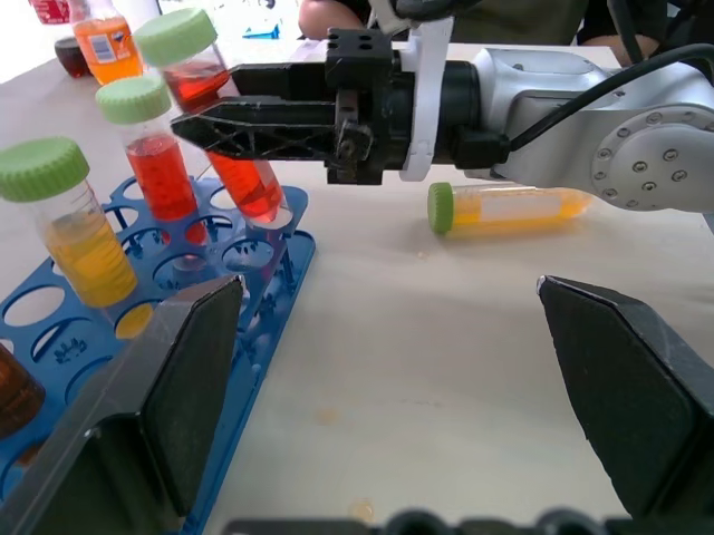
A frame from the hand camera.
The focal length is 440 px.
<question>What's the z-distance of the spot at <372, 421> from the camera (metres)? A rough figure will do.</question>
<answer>0.22 metres</answer>
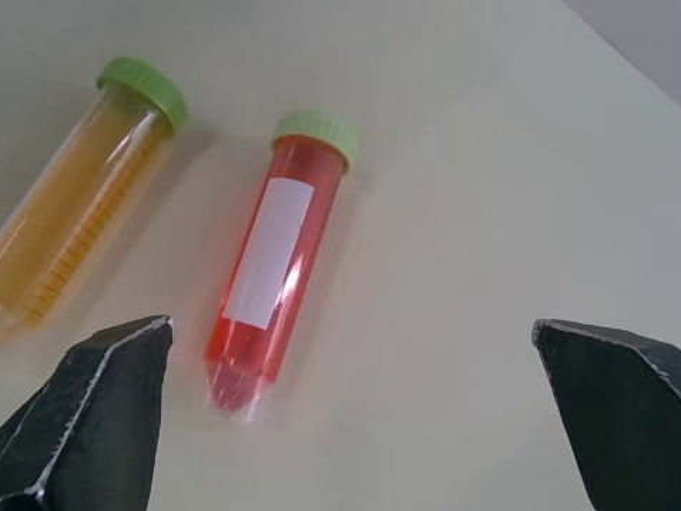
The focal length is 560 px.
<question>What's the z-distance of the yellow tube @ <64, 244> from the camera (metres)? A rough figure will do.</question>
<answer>0.19 metres</answer>
